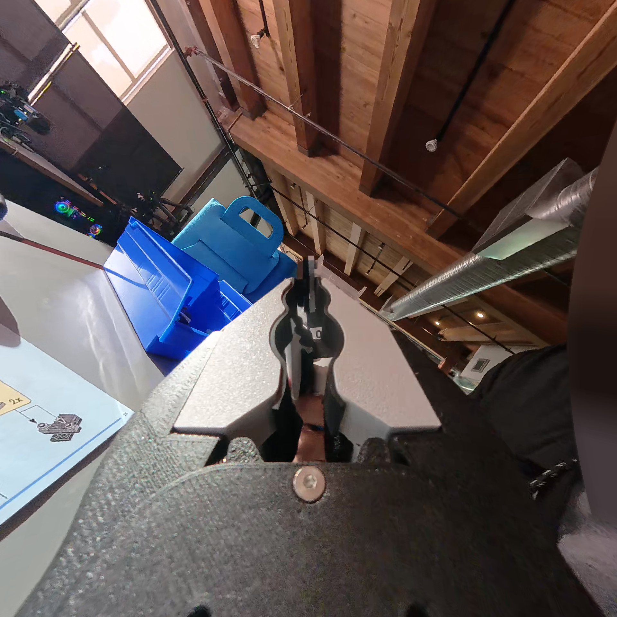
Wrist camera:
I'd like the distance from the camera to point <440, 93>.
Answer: About 242.7 centimeters.
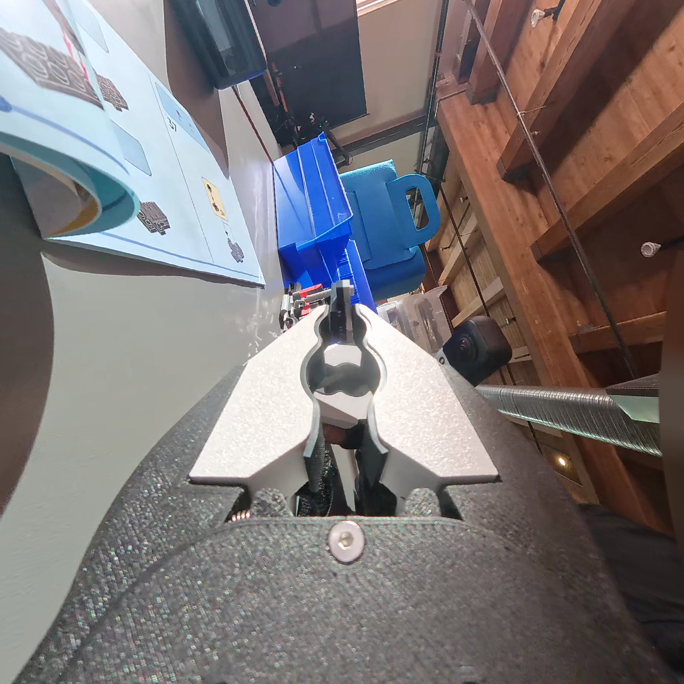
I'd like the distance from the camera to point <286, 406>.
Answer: About 8.1 centimeters.
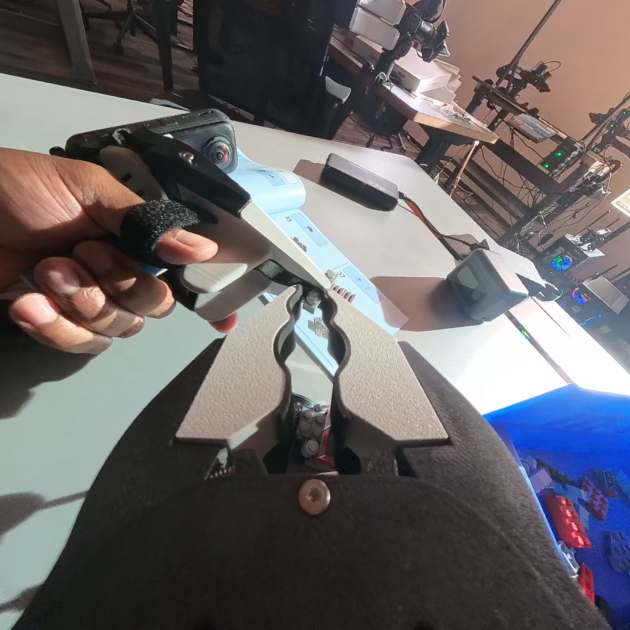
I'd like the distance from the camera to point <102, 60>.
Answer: About 200.8 centimeters.
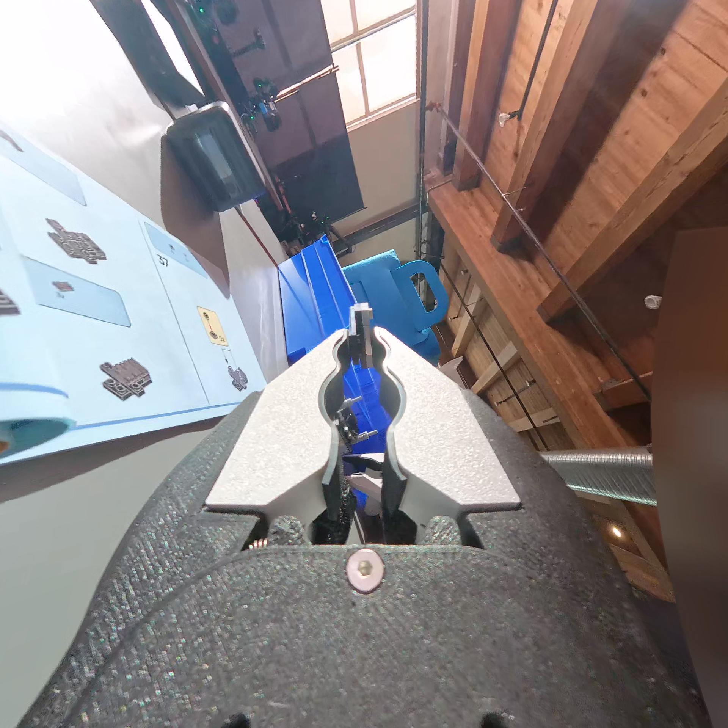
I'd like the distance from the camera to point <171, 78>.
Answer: About 31.1 centimeters.
